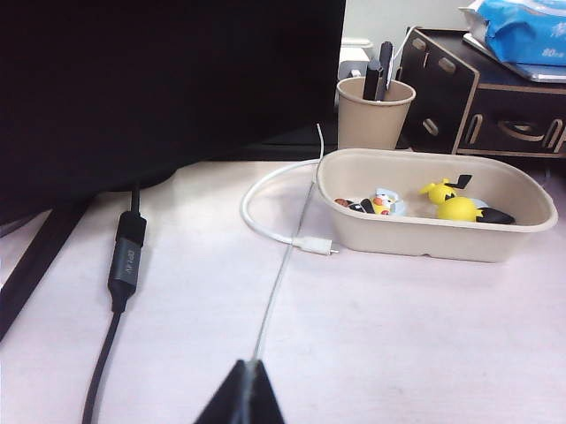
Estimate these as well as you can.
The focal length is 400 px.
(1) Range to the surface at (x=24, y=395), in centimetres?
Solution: Approx. 22.0 centimetres
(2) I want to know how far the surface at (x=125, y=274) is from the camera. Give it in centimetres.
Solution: Approx. 27.8 centimetres
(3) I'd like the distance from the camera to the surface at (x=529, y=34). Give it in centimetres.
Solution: Approx. 36.8 centimetres
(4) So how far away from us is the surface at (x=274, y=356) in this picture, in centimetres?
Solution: Approx. 24.9 centimetres
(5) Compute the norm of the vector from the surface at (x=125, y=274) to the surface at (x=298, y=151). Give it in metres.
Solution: Approx. 0.251 metres
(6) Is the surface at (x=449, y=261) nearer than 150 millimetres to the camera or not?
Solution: No
